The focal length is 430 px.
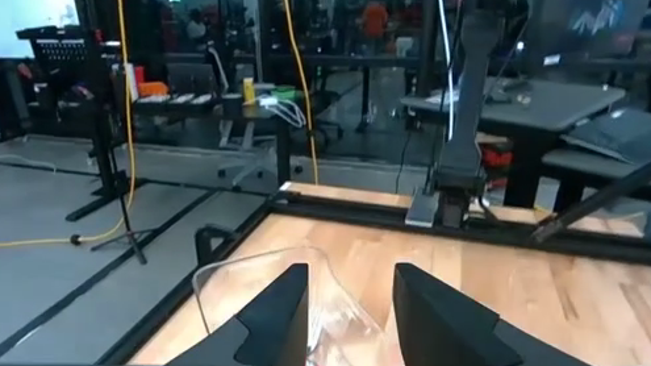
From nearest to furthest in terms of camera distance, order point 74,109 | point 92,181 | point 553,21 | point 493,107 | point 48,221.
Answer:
1. point 553,21
2. point 493,107
3. point 74,109
4. point 48,221
5. point 92,181

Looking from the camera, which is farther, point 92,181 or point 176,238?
point 92,181

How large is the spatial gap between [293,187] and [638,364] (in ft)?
2.310

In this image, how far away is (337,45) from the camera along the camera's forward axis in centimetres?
370.1

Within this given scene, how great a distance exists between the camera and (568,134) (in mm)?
1074

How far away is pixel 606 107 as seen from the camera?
1294 mm

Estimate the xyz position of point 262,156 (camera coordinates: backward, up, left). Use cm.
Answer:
(-341.4, 21.3, 50.9)

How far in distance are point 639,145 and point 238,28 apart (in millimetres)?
3330

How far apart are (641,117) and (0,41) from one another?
191.79 inches

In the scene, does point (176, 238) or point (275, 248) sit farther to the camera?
point (176, 238)

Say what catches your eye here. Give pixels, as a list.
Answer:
- clear container [261, 285]

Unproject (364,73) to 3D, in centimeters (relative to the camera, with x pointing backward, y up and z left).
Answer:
(-373.2, 94.1, -33.4)

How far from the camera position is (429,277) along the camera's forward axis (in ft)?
0.317

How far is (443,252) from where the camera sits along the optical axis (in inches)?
29.61

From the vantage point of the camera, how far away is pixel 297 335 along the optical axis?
0.078m

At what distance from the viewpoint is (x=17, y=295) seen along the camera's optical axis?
6.561 ft

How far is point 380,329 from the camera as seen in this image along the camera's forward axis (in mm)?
563

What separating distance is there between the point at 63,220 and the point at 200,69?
139.7 centimetres
